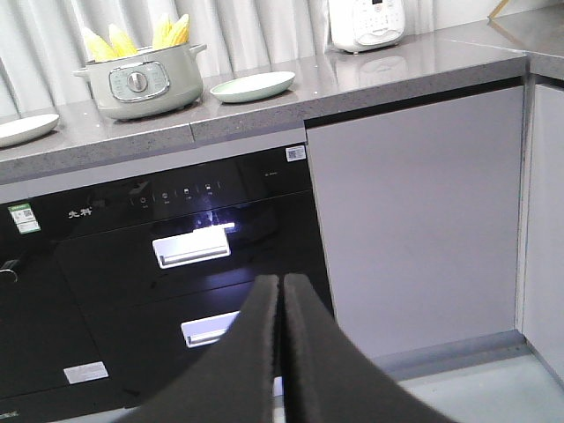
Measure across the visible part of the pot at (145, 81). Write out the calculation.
Physical size ≈ 12.8 cm
Edges: (138, 53), (153, 114)
Size in the image = √((153 − 138)² + (114 − 53)²) = 63 px
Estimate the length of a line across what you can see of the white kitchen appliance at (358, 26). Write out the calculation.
Physical size ≈ 22.2 cm
Edges: (330, 26), (404, 26)
Size in the image = 404 − 330 = 74 px
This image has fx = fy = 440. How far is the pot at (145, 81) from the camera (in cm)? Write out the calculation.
Distance = focal length × physical size / size in the image = 440 × 12.8 / 63 = 89.4 cm
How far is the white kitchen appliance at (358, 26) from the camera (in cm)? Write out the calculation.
Distance = focal length × physical size / size in the image = 440 × 22.2 / 74 = 132.0 cm
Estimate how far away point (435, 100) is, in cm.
91.5
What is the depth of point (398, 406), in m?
0.062
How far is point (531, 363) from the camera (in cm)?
119.7
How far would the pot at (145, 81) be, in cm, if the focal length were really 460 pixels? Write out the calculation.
Distance = focal length × physical size / size in the image = 460 × 12.8 / 63 = 93.5 cm
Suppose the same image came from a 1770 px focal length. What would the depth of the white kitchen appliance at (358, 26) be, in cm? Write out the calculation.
Distance = focal length × physical size / size in the image = 1770 × 22.2 / 74 = 531.0 cm
